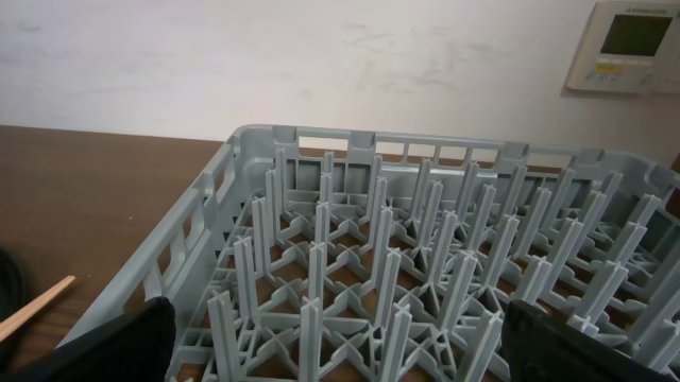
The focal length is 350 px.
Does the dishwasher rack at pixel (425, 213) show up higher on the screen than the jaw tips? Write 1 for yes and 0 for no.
1
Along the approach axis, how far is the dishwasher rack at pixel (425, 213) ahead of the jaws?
0.247 m
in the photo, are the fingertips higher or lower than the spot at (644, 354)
higher
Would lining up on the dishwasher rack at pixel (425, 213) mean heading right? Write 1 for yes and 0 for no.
1
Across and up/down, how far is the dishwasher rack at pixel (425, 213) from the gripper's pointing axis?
0.091 m to the right and 0.102 m down
